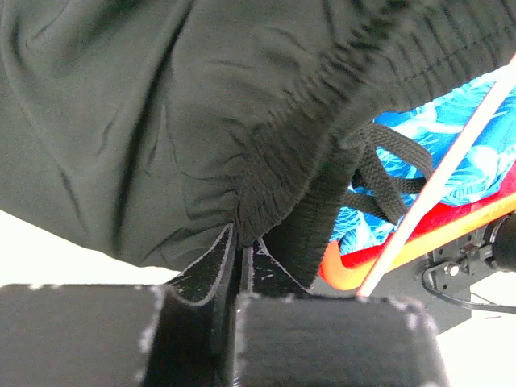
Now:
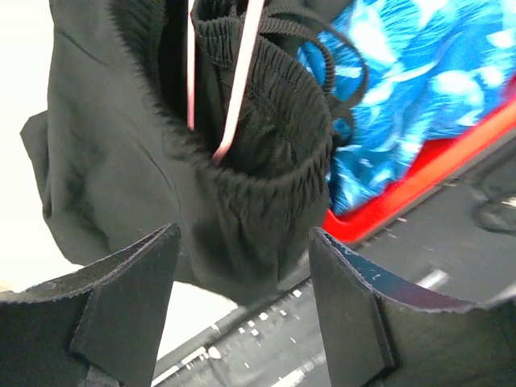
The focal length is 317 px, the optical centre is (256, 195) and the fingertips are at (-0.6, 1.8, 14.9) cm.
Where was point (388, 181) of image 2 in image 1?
[391, 231]
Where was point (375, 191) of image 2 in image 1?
[378, 239]
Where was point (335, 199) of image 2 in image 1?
[345, 240]
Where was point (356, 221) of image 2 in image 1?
[358, 269]
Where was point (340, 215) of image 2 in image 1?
[344, 258]
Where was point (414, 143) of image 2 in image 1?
[427, 202]
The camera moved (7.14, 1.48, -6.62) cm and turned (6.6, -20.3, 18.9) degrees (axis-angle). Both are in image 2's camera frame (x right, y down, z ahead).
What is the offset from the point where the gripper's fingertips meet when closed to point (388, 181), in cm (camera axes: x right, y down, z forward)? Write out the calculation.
Same point in image 1: (391, 231)
Lens distortion: small
With the camera's turn undone = (391, 231) rotated by (-6.6, 20.3, -18.9) degrees = (570, 202)
Disparity in x = 570 − 388 = 182 px
Pixels from centre = 570 − 256 = 314 px
Depth = (focal length × move right − pixels from centre × move ahead) ÷ disparity = (317 × 7.14 − 314 × (-6.62)) ÷ 182 = (2263.38 − (-2078.68)) ÷ 182 = 4342.06 ÷ 182 = 23.9 cm
Right of the camera = (x − centre x) × depth ÷ focal length = (388 − 256) × 23.9 ÷ 317 = 10.0 cm
Down from the camera = (y − centre y) × depth ÷ focal length = (181 − 195) × 23.9 ÷ 317 = -1.1 cm
From the fingertips = (right, down, depth) − fingertips = (10.0, -1.1, 23.9) − (-0.6, 1.8, 14.9) = (10.6, -2.9, 9.0) cm
Would closing now pinch that exact spot? no
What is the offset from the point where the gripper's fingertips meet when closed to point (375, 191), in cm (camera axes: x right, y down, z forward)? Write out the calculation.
Same point in image 1: (378, 239)
Lens distortion: small
With the camera's turn undone = (378, 239) rotated by (-6.6, 20.3, -18.9) degrees = (555, 217)
Disparity in x = 555 − 375 = 180 px
Pixels from centre = 555 − 256 = 299 px
Depth = (focal length × move right − pixels from centre × move ahead) ÷ disparity = (317 × 7.14 − 299 × (-6.62)) ÷ 180 = (2263.38 − (-1979.38)) ÷ 180 = 4242.76 ÷ 180 = 23.6 cm
Right of the camera = (x − centre x) × depth ÷ focal length = (375 − 256) × 23.6 ÷ 317 = 8.9 cm
Down from the camera = (y − centre y) × depth ÷ focal length = (191 − 195) × 23.6 ÷ 317 = -0.3 cm
From the fingertips = (right, down, depth) − fingertips = (8.9, -0.3, 23.6) − (-0.6, 1.8, 14.9) = (9.5, -2.1, 8.7) cm
Would closing now pinch that exact spot? no
